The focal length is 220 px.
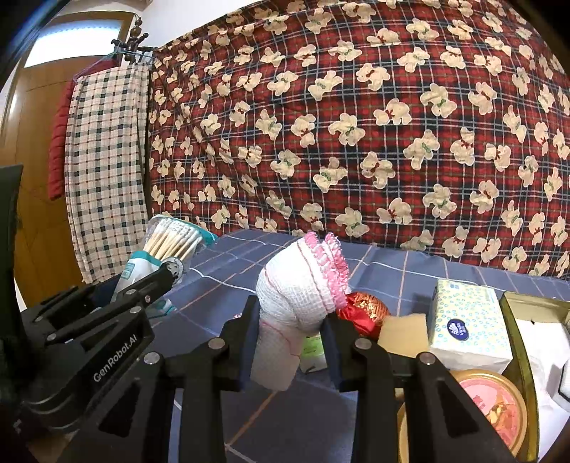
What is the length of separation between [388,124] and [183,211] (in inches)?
28.31

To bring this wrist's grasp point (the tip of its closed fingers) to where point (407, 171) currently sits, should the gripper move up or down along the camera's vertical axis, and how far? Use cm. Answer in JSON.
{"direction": "up", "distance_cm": 18.0}

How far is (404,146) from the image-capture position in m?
0.346

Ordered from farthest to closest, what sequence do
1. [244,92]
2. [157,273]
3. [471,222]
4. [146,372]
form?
[244,92] → [471,222] → [157,273] → [146,372]

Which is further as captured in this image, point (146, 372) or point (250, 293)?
point (250, 293)

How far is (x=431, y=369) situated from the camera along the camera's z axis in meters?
0.055

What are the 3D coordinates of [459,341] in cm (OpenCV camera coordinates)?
(14.6, 8.2, 13.0)

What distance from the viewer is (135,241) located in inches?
29.92

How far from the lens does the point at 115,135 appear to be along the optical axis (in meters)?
0.589

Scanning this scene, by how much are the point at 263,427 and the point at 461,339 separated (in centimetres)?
18.1

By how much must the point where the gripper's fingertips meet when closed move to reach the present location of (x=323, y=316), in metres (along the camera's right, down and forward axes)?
(0.015, -0.003, -0.033)

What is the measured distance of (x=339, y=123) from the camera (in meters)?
0.389

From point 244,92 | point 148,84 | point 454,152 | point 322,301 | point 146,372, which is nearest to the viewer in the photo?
point 146,372

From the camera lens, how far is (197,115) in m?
0.545

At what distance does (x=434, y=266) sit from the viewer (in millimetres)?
360

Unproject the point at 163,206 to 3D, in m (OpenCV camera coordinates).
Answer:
(-0.496, -0.156, 0.766)

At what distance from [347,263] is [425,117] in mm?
329

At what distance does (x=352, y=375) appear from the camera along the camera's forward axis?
0.205ft

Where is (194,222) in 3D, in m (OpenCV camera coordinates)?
(-0.345, -0.085, 0.755)

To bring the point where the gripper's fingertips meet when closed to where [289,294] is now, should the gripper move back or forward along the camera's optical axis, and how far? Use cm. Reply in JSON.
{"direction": "back", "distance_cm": 3.4}

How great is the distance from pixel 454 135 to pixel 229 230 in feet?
2.210

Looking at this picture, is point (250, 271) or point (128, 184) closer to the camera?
point (250, 271)

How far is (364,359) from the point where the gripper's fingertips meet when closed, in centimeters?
6.8

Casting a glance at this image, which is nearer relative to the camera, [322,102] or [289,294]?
[289,294]

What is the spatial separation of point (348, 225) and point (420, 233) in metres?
0.163

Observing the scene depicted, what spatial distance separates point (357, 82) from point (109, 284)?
19.64 inches

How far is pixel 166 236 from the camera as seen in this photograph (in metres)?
0.162
